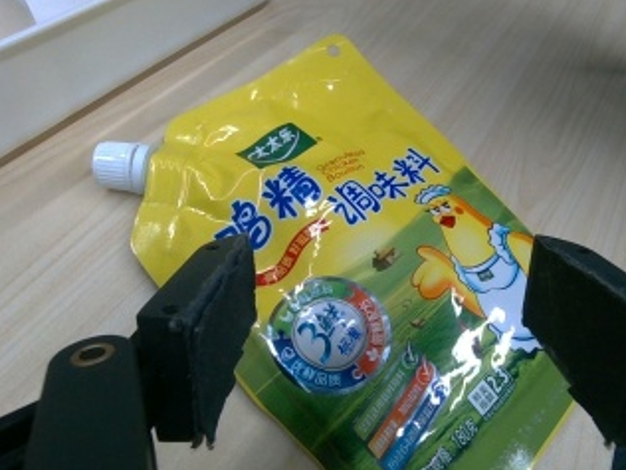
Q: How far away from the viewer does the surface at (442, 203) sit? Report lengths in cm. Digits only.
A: 18.1
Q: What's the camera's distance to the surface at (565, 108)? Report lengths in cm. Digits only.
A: 26.4
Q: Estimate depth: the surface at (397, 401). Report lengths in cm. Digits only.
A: 13.9
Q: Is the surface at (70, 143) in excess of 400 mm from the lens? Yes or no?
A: No.
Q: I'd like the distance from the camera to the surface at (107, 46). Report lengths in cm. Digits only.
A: 19.6
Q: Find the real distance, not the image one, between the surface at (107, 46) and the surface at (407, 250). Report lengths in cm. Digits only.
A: 15.7
